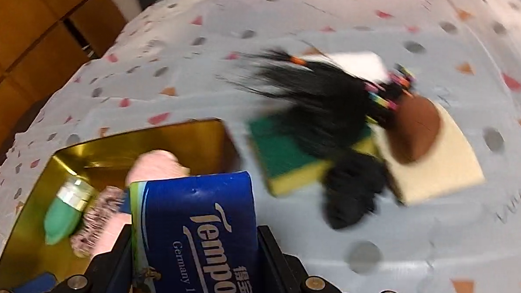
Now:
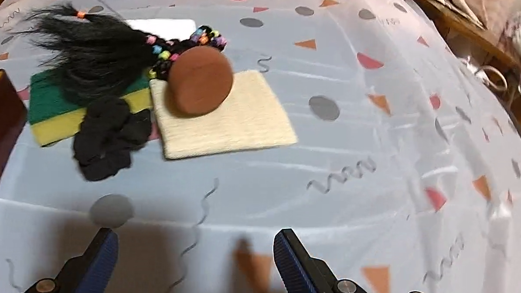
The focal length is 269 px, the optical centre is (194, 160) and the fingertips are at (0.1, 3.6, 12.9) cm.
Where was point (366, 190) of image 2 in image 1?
out of view
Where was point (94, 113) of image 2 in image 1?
[345, 169]
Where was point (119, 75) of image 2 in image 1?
[351, 125]
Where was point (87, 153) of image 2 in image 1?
[344, 208]
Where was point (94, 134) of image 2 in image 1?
[353, 191]
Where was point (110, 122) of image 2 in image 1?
[365, 179]
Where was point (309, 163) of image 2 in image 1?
[491, 197]
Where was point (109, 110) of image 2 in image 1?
[366, 168]
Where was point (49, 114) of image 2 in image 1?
[288, 167]
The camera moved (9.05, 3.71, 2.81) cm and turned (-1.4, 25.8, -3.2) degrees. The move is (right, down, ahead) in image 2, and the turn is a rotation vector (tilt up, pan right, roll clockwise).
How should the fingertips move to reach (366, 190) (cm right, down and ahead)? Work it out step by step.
Same point in image 1: out of view, so can't triangulate
Depth by eye ≈ 17.0 cm
Right of the camera ≈ 12.7 cm
Down from the camera ≈ 2.2 cm
Offset = (right, down, depth) − fingertips = (12.7, 2.2, 17.0) − (0.1, 3.6, 12.9) = (12.6, -1.4, 4.1) cm
If I closed now, would that point be between the fingertips? no
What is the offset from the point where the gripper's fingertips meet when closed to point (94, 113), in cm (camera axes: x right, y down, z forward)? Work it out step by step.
Same point in image 1: (345, 169)
Lens distortion: too large to triangulate
Depth by eye ≈ 17.1 cm
Right of the camera ≈ -6.8 cm
Down from the camera ≈ -3.2 cm
Offset = (right, down, depth) − fingertips = (-6.8, -3.2, 17.1) − (0.1, 3.6, 12.9) = (-6.9, -6.8, 4.2) cm
If I closed now, would that point be between the fingertips? no
